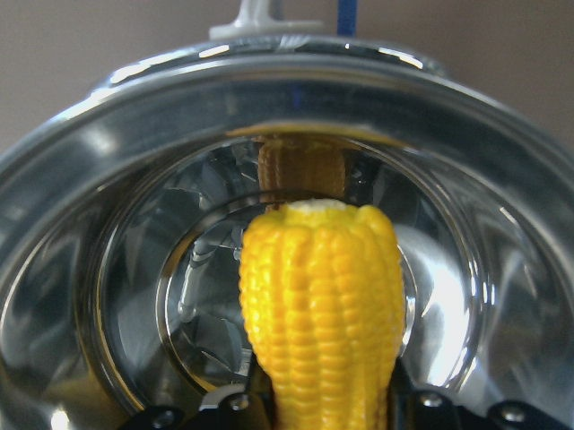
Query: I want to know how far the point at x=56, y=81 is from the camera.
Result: Around 22.4 centimetres.
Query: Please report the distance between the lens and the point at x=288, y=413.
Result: It's roughly 11.8 centimetres from the lens.
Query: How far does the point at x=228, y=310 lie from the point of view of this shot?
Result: It's 22.4 centimetres away.
